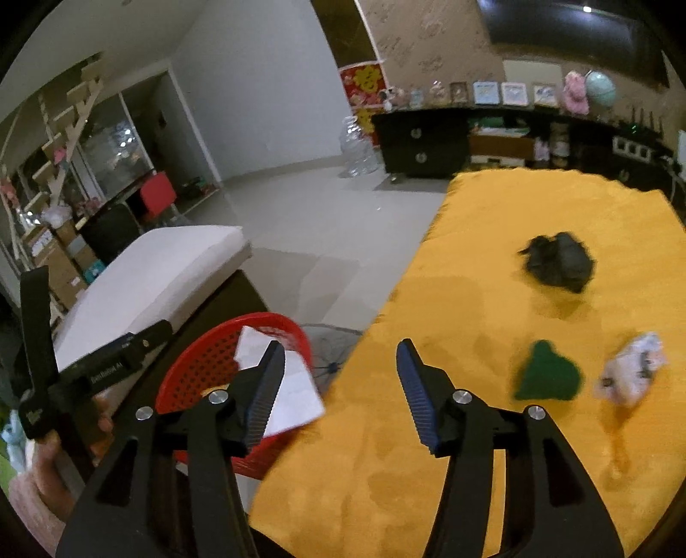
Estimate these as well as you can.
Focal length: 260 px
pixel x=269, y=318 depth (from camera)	0.31 m
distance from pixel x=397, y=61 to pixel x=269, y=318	1.78 m
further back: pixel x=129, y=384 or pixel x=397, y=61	pixel x=397, y=61
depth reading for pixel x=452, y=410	0.07 m
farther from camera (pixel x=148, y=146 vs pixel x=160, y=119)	pixel x=148, y=146
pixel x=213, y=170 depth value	3.20 m
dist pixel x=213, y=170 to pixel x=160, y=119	1.57 m
